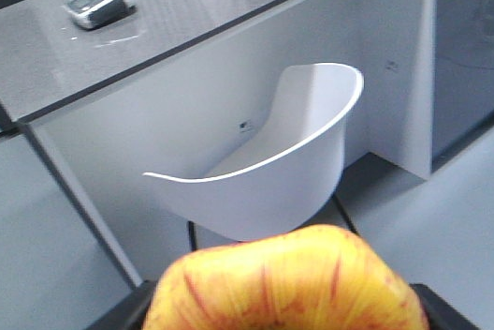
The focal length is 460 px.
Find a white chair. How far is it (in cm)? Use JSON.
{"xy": [269, 167], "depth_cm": 90.1}
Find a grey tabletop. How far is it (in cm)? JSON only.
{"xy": [176, 46], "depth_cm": 95.9}
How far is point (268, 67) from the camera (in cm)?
150.3
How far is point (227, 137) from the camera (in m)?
1.511
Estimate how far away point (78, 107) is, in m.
0.889
